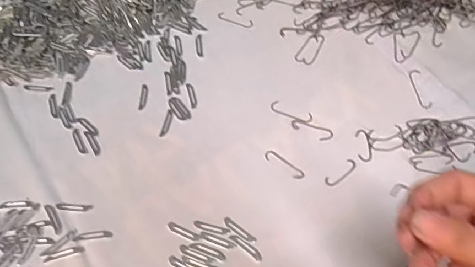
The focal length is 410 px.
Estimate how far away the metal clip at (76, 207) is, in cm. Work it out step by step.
Edges: (55, 205), (92, 208)
True size ≈ 3.4 cm
Apparent size = √((92 − 55)² + (208 − 205)²) = 37 px
Depth = focal length × true size ÷ apparent size = 410 × 3.4 ÷ 37 = 37.7 cm
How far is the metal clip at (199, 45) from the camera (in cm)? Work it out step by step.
Edges: (198, 34), (200, 57)
True size ≈ 2.6 cm
Apparent size = √((200 − 198)² + (57 − 34)²) = 23 px
Depth = focal length × true size ÷ apparent size = 410 × 2.6 ÷ 23 = 46.3 cm
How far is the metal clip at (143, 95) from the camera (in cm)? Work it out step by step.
Edges: (145, 84), (141, 110)
True size ≈ 2.8 cm
Apparent size = √((145 − 141)² + (110 − 84)²) = 26 px
Depth = focal length × true size ÷ apparent size = 410 × 2.8 ÷ 26 = 44.2 cm
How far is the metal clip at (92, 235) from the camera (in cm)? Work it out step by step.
Edges: (73, 237), (112, 233)
True size ≈ 3.6 cm
Apparent size = √((112 − 73)² + (237 − 233)²) = 39 px
Depth = focal length × true size ÷ apparent size = 410 × 3.6 ÷ 39 = 37.8 cm
